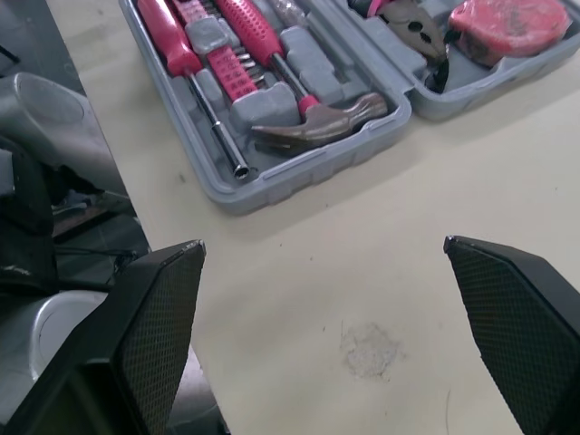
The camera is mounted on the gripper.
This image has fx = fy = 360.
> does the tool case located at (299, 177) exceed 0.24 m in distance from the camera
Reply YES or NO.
NO
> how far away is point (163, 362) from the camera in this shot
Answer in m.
0.070
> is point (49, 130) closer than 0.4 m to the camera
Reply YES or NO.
YES
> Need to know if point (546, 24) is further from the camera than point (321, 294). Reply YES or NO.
YES
